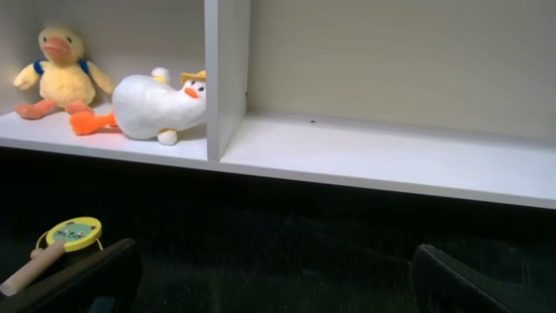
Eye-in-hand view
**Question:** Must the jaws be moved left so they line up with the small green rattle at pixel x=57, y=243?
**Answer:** yes

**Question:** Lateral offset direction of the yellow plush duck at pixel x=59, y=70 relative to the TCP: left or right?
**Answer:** left

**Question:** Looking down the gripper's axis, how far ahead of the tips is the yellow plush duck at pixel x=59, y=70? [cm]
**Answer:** 29.6 centimeters

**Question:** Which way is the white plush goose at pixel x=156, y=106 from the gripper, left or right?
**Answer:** left

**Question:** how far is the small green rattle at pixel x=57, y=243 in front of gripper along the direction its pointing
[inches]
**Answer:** 4.1 inches

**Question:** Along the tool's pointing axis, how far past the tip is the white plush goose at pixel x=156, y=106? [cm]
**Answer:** 21.3 centimeters

